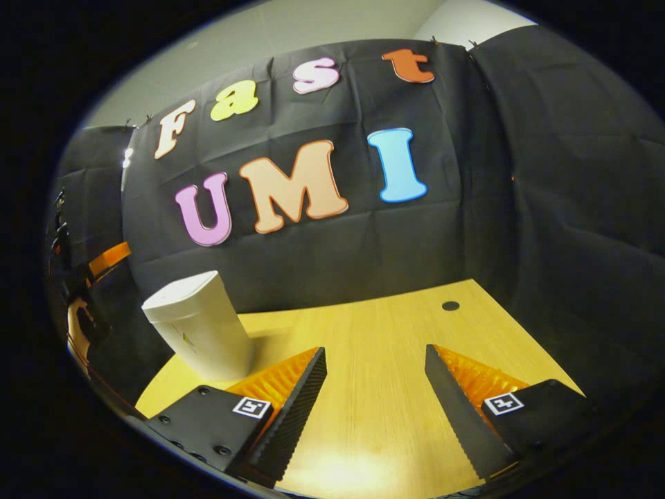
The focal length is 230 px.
Range to the spot at (385,427) in mm?
Answer: 268
I'd like the distance from the camera to the spot at (379,196). Report lengths in mm.
Answer: 735
In terms of distance to the camera, which is greater: the spot at (205,172) or the spot at (404,364)?
Answer: spot at (205,172)
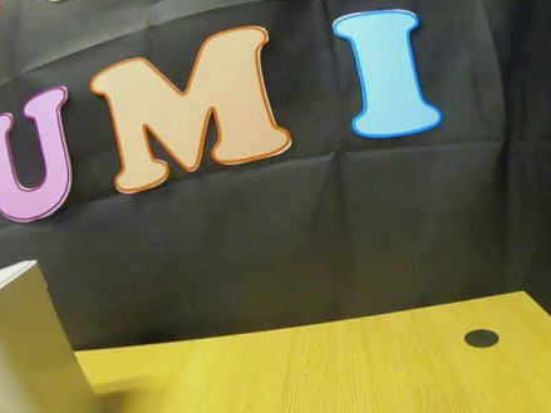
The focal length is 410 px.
Range to the spot at (293,241) in mm?
Answer: 769
I'd like the distance from the camera to the spot at (311,337). Report lengths in mm.
Answer: 688
In terms of distance to the camera, which is greater: the spot at (161,309) or the spot at (503,42)?
Answer: spot at (161,309)
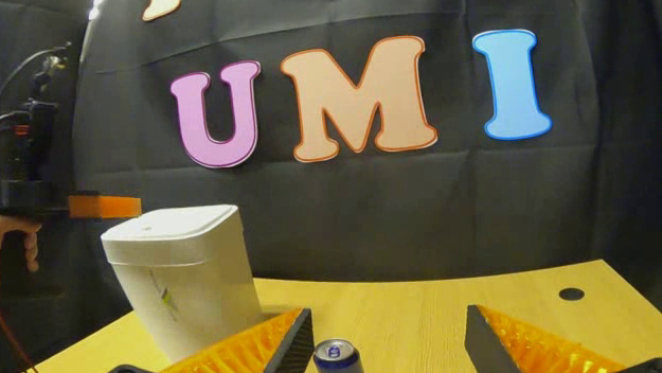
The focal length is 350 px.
Range to the spot at (648,307) in mm?
Answer: 401
I'd like the distance from the camera to the spot at (477,80). Report lengths in mm.
Answer: 703
In terms of distance to the camera, which is greater: the spot at (458,234) or the spot at (412,329)?
Answer: spot at (458,234)
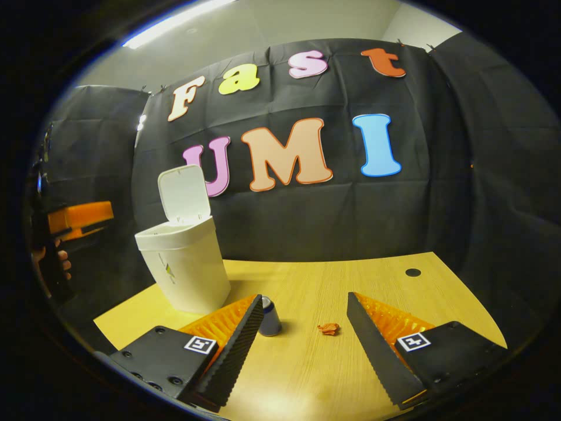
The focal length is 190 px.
Range to the spot at (455,180) in mm?
Answer: 536
I'd like the distance from the camera to the spot at (186,138). Report lengths in mm.
Answer: 892
In terms of distance to the camera, which is greater: the spot at (344,307) or the spot at (148,294)?
Answer: spot at (148,294)
